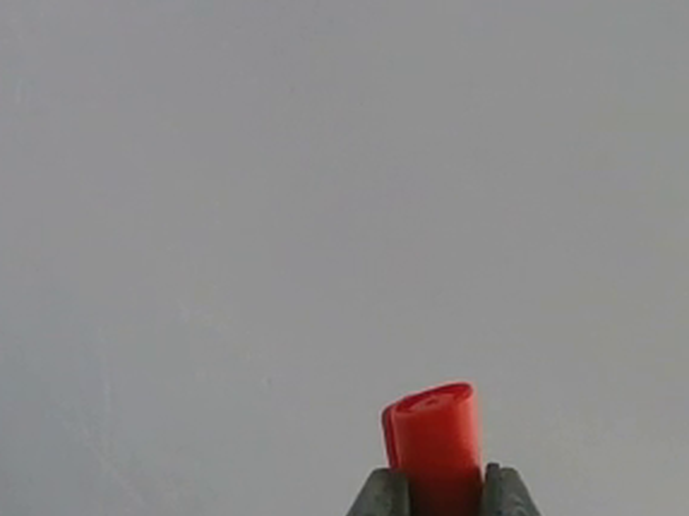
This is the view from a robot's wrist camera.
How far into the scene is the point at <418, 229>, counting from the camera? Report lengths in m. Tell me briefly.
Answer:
It's roughly 0.777 m from the lens.
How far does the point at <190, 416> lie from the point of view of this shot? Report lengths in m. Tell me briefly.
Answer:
0.767 m or so.
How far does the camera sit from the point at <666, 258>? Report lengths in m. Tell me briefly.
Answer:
It's 0.769 m away.
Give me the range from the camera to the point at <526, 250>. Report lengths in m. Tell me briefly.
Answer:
Roughly 0.773 m from the viewpoint.
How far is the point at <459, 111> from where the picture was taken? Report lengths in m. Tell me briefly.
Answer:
I'd say 0.786 m.
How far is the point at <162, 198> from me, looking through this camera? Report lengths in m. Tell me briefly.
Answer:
I'd say 0.785 m.
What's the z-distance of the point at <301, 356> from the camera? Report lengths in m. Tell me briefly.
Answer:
Looks like 0.769 m.
